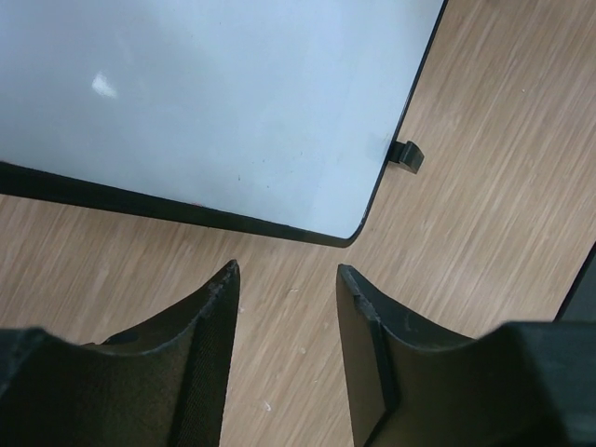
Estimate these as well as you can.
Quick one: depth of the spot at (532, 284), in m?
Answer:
roughly 0.311 m
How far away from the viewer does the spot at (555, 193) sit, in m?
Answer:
roughly 0.301 m
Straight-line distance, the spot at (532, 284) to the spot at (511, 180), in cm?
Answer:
roughly 9.6 cm
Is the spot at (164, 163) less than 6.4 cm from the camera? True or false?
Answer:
false
